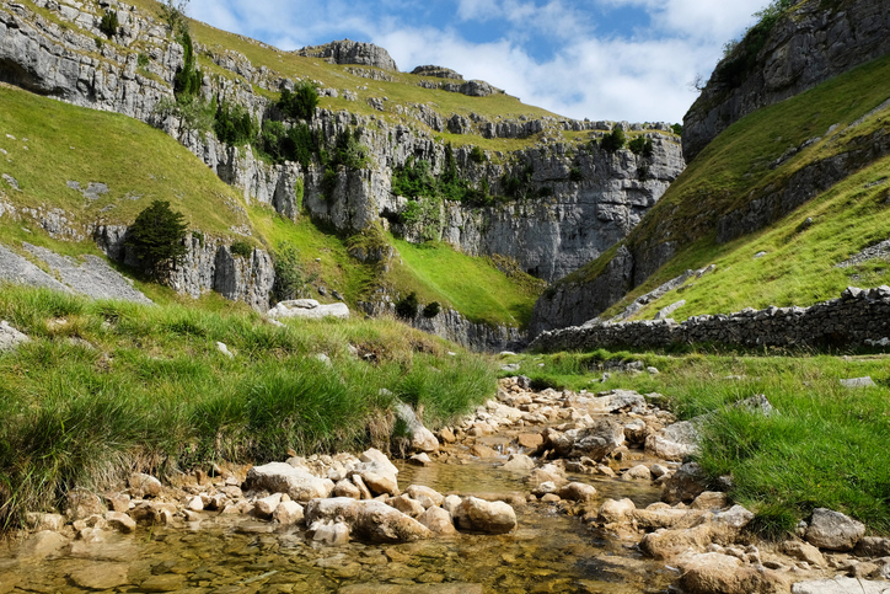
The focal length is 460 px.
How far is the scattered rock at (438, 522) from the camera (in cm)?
464.1
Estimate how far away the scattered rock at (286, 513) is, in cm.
472.7
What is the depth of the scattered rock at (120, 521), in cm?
429.7
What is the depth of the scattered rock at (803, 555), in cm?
359.6
